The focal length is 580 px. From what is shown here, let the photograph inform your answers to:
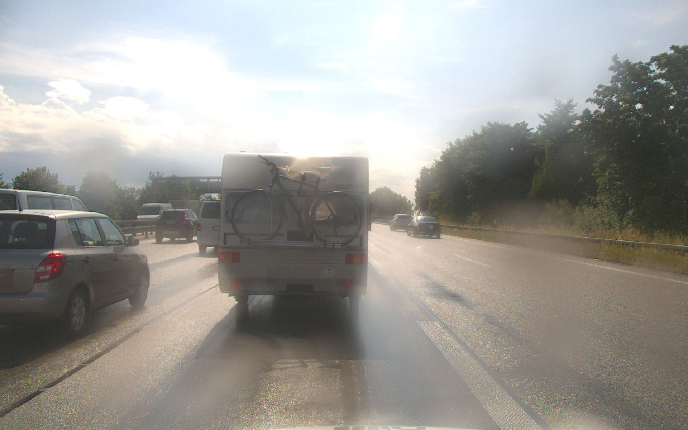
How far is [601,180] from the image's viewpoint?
34466mm

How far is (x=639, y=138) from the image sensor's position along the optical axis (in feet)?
84.4

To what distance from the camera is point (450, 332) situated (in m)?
7.63

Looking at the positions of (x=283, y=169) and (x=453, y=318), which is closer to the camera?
(x=283, y=169)

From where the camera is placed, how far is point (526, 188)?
151 ft

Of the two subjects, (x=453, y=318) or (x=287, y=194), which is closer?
(x=287, y=194)

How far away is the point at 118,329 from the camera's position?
755 cm

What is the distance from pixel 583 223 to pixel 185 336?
27365mm

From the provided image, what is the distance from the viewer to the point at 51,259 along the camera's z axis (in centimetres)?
636

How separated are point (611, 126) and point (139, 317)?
24.2 meters

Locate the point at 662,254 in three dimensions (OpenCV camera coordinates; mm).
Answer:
(9922, 1289, 18336)

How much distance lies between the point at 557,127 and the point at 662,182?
18108mm

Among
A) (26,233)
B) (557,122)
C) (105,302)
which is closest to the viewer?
(26,233)

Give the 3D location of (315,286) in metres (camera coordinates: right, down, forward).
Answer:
(-0.47, 0.99, 8.06)

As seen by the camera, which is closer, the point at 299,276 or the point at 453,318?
the point at 299,276

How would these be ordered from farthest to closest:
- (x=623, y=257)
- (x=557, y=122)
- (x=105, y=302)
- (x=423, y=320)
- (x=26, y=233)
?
(x=557, y=122), (x=623, y=257), (x=423, y=320), (x=105, y=302), (x=26, y=233)

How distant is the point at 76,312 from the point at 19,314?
32.2 inches

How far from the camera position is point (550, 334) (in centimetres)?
755

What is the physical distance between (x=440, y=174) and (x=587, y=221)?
36.4 m

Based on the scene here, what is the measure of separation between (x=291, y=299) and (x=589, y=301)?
5676 mm

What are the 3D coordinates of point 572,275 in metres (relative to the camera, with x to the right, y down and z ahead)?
(5.97, 1.63, 15.50)

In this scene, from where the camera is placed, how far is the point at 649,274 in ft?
52.9

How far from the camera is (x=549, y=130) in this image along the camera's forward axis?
43.5 m
